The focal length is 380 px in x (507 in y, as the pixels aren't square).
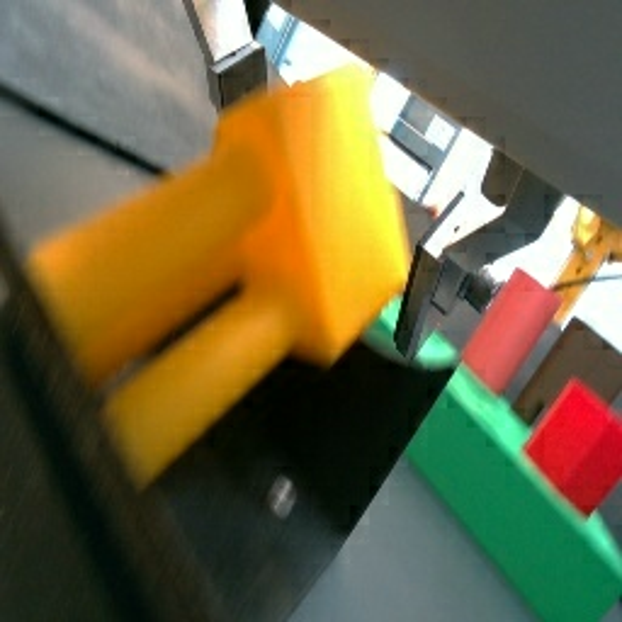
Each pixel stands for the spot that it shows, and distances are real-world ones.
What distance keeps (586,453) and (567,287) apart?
359 mm

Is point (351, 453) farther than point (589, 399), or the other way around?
point (589, 399)

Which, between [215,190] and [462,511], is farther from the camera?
[462,511]

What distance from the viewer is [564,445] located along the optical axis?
24.5 centimetres

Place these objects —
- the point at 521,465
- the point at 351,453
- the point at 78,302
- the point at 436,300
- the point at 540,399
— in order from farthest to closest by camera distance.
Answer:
1. the point at 540,399
2. the point at 521,465
3. the point at 351,453
4. the point at 436,300
5. the point at 78,302

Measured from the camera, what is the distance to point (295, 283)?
11.2cm

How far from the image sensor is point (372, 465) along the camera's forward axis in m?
0.143

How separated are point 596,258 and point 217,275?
1.959 ft

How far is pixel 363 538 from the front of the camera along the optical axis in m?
0.171

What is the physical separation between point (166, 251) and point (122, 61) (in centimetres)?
30.3

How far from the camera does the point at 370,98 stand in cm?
11.9

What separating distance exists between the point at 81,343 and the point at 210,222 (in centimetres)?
3.7

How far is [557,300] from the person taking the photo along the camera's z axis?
0.383m

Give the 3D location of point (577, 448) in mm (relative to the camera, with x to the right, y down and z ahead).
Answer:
(174, 66, 239)

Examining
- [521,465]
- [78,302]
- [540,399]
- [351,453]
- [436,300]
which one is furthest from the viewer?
[540,399]

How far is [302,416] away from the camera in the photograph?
0.514ft

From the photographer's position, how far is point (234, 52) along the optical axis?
143 millimetres

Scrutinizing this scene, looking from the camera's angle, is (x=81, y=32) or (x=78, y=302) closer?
(x=78, y=302)

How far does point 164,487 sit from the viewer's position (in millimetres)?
110

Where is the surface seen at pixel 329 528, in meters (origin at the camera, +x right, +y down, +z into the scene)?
(0.010, 0.063, 0.147)

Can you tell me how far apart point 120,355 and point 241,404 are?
0.078 meters

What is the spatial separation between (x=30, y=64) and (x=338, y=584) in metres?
0.307

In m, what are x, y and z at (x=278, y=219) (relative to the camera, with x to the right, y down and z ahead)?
(-0.007, -0.020, 0.108)
